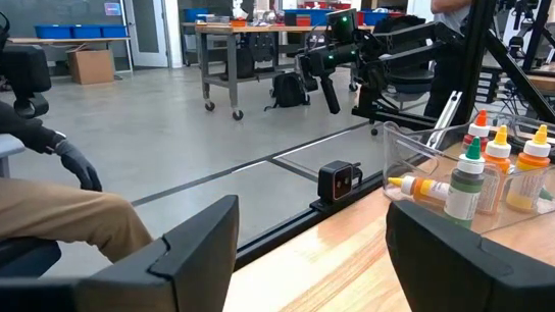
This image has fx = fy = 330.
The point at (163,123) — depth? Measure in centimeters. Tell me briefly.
The point at (163,123) appears at a camera distance of 357.8 centimeters.
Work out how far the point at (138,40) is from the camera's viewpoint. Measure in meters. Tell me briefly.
The range from the camera to the point at (138,40) is 5.424 meters.
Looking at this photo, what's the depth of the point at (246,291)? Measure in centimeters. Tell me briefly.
The point at (246,291) is at a depth of 33.0 centimeters.
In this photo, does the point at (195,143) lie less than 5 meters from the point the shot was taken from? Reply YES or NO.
YES
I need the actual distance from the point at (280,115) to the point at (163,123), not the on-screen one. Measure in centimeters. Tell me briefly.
A string stretched from the point at (280,115) to the point at (163,123) would measure 131.9 centimeters.
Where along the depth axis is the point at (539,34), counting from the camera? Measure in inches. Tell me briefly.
The distance from the camera to the point at (539,34) is 68.2 inches.
